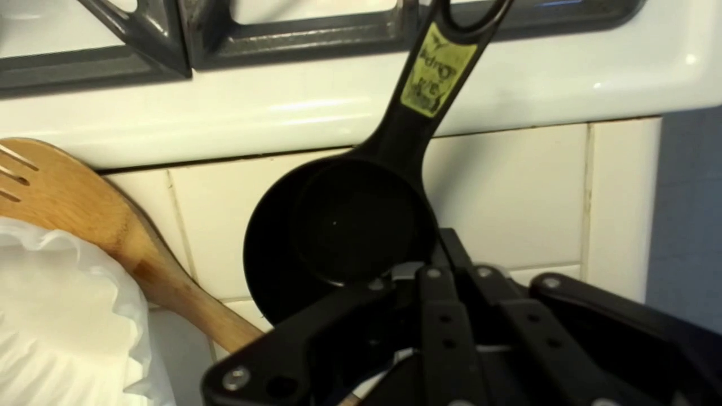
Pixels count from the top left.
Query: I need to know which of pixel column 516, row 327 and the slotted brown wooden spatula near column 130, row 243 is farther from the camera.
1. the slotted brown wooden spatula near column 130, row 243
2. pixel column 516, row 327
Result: 1
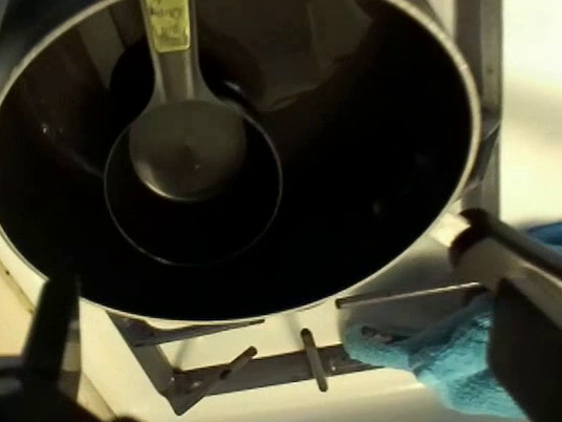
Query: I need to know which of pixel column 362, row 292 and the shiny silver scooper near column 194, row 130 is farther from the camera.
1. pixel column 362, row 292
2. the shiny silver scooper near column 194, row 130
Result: 1
